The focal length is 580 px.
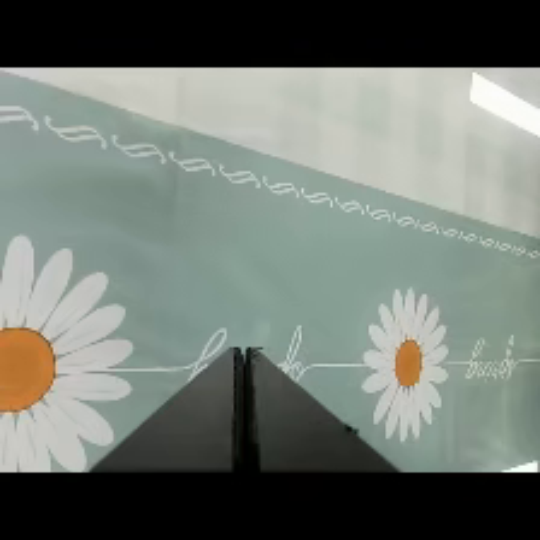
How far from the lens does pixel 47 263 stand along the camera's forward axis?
0.893 feet

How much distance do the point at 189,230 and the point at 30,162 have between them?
0.09 meters

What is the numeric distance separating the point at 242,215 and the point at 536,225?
0.42m

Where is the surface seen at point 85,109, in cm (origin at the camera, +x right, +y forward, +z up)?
(-8.2, 28.5, 8.4)

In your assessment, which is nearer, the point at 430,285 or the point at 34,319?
the point at 34,319

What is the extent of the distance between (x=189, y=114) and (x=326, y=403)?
214mm

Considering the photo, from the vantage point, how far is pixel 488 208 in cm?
55.8

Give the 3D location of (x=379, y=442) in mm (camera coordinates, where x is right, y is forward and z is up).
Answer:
(98, 442, -125)

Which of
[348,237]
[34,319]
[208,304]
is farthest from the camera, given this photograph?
[348,237]

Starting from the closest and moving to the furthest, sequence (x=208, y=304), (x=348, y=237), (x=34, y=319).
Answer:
(x=34, y=319) → (x=208, y=304) → (x=348, y=237)

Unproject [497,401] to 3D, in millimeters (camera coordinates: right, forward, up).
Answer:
(243, 571, -121)

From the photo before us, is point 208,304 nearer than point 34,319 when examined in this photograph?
No

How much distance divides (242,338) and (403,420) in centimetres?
18.6

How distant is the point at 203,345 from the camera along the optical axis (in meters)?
0.33

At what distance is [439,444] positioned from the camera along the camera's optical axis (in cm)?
49.8

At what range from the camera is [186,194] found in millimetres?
325

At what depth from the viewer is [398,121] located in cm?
46.1

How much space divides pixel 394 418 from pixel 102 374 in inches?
10.06

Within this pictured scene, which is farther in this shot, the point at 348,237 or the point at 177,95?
the point at 348,237

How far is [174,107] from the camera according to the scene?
0.32m

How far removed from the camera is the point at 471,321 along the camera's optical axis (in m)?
0.54

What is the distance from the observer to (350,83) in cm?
42.1

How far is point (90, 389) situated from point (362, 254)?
0.752 feet
